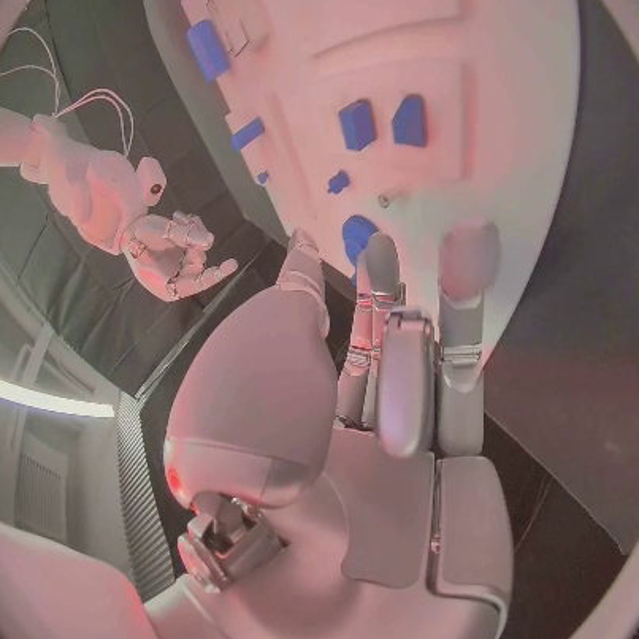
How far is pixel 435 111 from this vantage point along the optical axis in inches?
3.06

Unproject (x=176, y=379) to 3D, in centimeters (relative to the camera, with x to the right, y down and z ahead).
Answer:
(-82.6, 28.9, 107.2)

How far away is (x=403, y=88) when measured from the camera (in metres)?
0.081

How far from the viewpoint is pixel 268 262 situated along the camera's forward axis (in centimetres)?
122.3

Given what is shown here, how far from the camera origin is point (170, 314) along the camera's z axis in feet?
3.559

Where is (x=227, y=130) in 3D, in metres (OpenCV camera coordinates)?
(-0.179, -0.290, 0.329)

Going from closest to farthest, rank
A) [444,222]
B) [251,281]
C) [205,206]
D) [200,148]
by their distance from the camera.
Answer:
[444,222], [200,148], [205,206], [251,281]

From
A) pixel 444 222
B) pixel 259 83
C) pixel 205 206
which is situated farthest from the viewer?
pixel 205 206

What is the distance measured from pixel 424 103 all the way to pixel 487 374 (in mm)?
203

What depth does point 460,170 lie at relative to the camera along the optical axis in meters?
0.089

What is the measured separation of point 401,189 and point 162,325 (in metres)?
1.364

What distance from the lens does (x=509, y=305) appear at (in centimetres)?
11.4

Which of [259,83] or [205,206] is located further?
[205,206]

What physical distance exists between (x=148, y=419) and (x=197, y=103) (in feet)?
4.533

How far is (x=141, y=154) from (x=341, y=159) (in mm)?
1045

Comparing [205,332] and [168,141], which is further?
[205,332]

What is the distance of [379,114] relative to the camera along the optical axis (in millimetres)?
103

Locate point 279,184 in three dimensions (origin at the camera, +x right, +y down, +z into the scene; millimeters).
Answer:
(-56, -152, 275)

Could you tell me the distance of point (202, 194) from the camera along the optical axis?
936 millimetres

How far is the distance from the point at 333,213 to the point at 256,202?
326 millimetres

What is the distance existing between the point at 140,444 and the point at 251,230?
4.267 feet

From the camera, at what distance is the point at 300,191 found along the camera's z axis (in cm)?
25.0

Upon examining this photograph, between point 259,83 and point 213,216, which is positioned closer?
point 259,83
